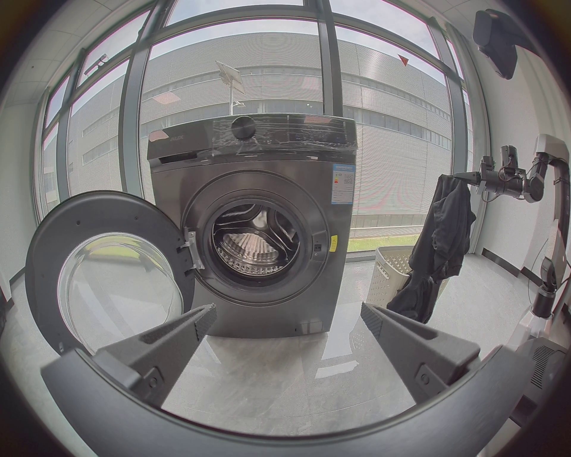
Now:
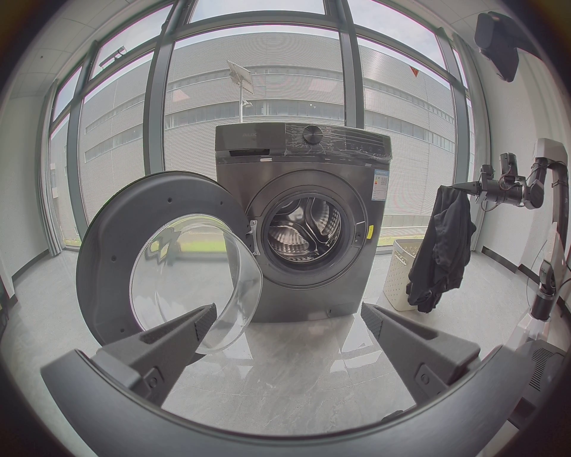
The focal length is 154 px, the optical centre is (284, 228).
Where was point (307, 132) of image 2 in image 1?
[236, 125]
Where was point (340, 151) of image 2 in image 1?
[280, 144]
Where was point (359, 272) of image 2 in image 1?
[325, 290]
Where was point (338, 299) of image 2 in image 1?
[305, 316]
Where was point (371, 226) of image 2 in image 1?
[334, 236]
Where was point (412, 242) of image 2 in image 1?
[398, 251]
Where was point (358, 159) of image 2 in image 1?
[307, 153]
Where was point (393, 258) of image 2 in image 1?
[376, 269]
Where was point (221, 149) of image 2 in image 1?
[153, 157]
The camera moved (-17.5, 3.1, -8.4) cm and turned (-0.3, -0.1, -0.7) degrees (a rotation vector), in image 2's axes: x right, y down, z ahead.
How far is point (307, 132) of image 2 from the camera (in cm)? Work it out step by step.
Same point in image 1: (236, 125)
Lens distortion: too large to triangulate
Depth ≈ 40.5 cm
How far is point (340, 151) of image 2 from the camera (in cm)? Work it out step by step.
Same point in image 1: (280, 144)
Lens distortion: too large to triangulate
Depth ≈ 42.9 cm
